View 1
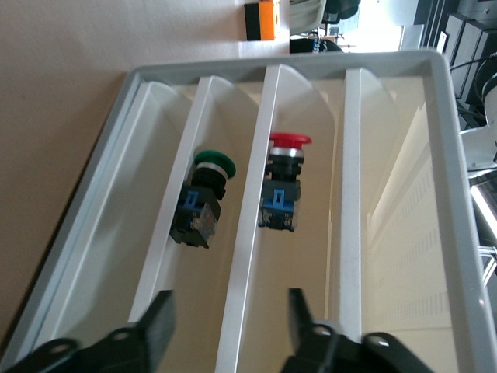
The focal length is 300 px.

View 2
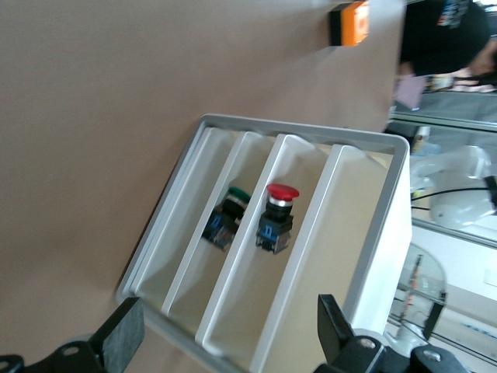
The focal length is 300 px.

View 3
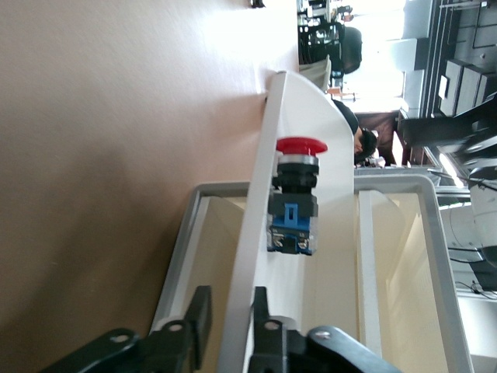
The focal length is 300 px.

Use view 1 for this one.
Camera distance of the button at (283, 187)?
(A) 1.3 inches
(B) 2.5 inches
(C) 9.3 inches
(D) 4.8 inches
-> (C) 9.3 inches
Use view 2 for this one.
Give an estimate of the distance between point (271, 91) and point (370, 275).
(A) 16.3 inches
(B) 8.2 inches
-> (A) 16.3 inches
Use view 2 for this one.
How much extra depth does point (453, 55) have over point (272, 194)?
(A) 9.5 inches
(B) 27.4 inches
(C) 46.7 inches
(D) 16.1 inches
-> (C) 46.7 inches
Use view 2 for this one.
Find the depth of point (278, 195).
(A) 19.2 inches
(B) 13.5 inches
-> (B) 13.5 inches
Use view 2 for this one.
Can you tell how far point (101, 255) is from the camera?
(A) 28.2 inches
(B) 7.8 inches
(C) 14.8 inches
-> (C) 14.8 inches
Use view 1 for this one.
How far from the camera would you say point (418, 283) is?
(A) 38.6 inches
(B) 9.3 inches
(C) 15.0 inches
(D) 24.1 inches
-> (B) 9.3 inches
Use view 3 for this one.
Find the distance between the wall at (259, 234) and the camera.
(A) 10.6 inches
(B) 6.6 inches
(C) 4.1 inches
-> (B) 6.6 inches
